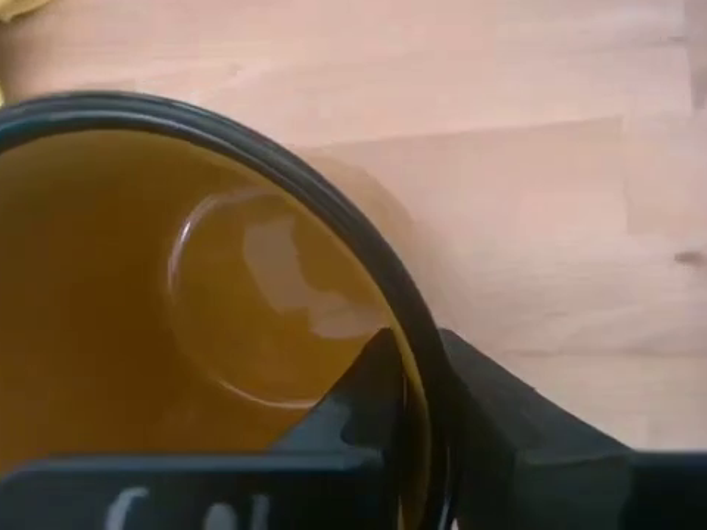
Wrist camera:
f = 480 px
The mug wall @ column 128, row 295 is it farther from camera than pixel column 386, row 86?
no

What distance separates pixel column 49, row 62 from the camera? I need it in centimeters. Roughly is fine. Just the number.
28

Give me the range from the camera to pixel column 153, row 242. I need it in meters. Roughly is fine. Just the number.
0.15

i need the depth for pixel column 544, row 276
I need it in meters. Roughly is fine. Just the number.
0.19

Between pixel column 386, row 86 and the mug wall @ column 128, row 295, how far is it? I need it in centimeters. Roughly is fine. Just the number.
14

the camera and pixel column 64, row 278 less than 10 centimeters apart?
no

